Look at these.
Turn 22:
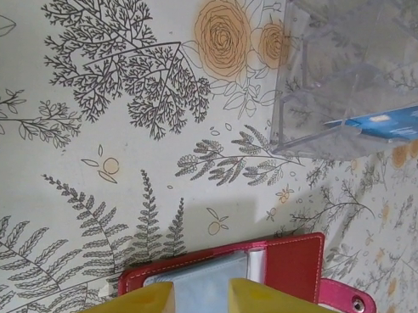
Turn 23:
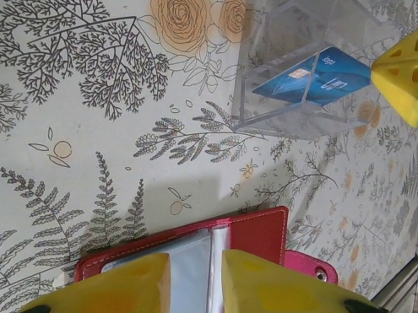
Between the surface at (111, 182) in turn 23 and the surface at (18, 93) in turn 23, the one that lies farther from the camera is the surface at (111, 182) in turn 23.
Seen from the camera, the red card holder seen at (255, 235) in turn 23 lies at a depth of 23.0 centimeters.
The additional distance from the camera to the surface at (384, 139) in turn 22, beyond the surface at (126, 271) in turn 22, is 6.3 centimeters.
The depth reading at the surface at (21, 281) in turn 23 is 12.9 centimeters.
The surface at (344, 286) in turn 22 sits 25.0 centimeters from the camera.
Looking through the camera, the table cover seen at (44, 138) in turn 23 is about 12.7 centimeters away.
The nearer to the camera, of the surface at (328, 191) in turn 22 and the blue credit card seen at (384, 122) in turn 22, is the blue credit card seen at (384, 122) in turn 22.
